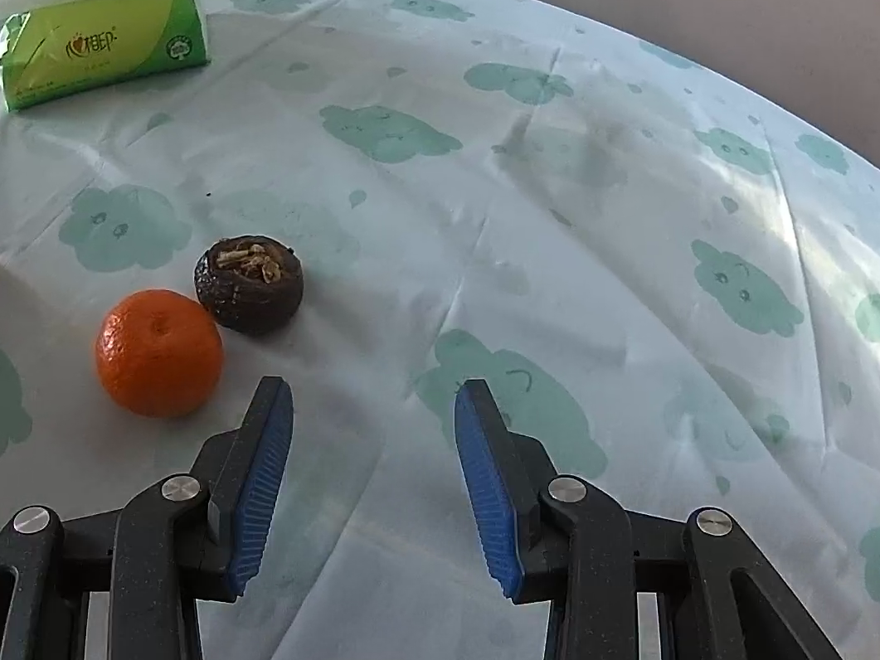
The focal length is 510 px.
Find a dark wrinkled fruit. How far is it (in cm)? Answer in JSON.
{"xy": [245, 279], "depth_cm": 15.5}
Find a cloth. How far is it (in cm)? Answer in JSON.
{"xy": [683, 290], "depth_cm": 18.4}
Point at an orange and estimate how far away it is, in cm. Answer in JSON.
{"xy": [158, 350], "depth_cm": 12.8}
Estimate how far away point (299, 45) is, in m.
0.301
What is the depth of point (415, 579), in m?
0.116
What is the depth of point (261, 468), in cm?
8.7
